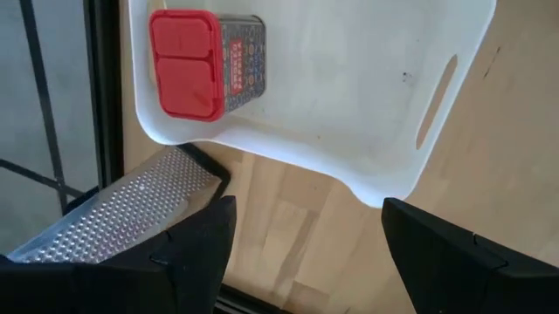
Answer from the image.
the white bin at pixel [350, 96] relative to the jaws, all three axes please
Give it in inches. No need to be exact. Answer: The fingertips need to go 2 inches to the right, 1 inch up and 6 inches forward.
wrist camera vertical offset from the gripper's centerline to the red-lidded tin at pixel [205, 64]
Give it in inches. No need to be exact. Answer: Nudge it 2 inches up.
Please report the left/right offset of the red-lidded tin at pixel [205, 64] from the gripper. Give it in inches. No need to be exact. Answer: 2 inches to the left, approximately.
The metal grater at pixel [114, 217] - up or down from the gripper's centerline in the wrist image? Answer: It has to go down to point at the metal grater at pixel [114, 217].
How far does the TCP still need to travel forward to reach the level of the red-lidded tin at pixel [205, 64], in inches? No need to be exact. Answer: Around 3 inches to go.
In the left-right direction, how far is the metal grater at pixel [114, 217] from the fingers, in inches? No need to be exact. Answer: Just about 5 inches to the left.
